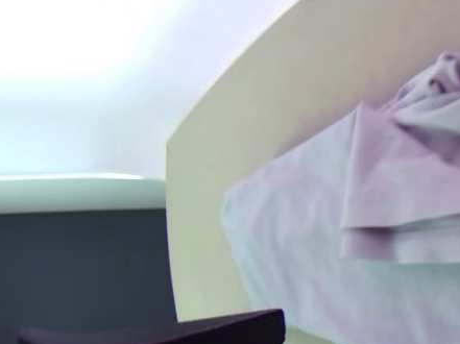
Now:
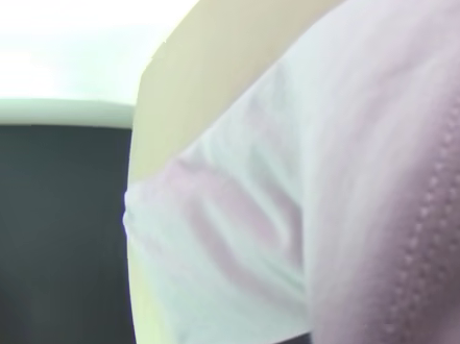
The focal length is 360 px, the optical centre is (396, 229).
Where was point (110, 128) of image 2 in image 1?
[126, 210]
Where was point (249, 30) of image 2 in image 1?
[311, 71]
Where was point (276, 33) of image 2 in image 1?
[338, 68]
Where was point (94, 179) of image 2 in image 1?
[118, 260]
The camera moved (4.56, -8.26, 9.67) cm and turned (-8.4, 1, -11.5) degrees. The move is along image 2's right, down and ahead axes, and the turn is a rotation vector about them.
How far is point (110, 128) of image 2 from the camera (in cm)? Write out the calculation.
In image 1: (126, 210)
Lens distortion: too large to triangulate
Depth by eye ~ 118.8 cm
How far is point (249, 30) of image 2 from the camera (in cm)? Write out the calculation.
In image 1: (311, 71)
Lens distortion: too large to triangulate
Depth by eye ~ 19.9 cm
